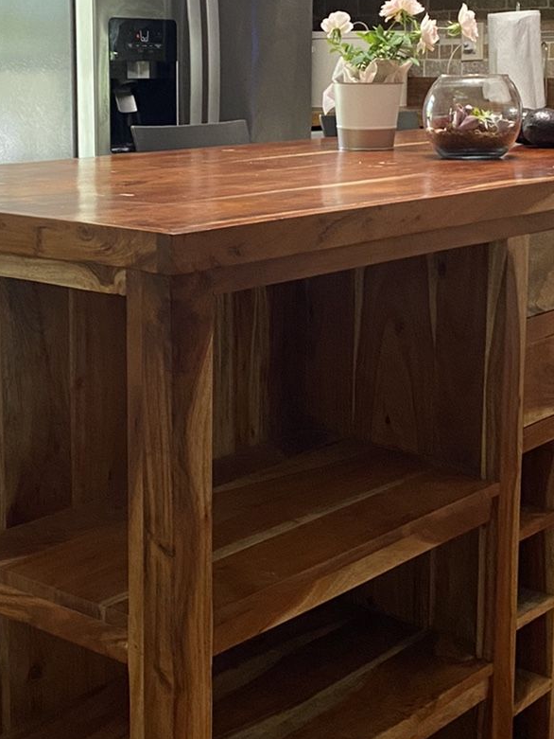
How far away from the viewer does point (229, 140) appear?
3110 mm

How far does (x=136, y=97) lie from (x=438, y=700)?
2329 millimetres

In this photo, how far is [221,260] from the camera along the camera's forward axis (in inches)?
48.7

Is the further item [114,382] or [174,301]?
[114,382]

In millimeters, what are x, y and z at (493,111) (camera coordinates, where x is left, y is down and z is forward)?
(-332, -398, 2055)

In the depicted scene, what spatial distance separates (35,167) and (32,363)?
45 cm

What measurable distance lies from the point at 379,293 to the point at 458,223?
13.5 inches

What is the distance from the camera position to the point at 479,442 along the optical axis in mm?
1820

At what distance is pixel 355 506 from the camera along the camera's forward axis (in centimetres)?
172

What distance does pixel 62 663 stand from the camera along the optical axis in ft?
5.70

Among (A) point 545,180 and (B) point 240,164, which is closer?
(A) point 545,180

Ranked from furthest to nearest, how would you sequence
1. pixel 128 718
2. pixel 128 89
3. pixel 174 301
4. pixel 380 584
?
1. pixel 128 89
2. pixel 380 584
3. pixel 128 718
4. pixel 174 301

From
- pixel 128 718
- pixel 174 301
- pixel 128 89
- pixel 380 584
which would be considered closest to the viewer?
pixel 174 301

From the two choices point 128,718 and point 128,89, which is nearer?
point 128,718

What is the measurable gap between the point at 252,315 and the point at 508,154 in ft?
1.77

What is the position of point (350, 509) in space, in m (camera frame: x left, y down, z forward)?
(-0.09, 0.17, 1.71)

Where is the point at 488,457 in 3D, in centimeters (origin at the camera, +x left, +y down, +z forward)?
(-28, 11, 179)

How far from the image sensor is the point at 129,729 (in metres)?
1.61

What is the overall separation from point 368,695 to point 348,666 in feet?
0.29

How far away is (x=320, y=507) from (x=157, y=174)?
52 cm

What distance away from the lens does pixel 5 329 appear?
1.59 m

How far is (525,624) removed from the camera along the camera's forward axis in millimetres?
1917

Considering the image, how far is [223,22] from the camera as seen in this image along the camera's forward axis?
12.6 ft
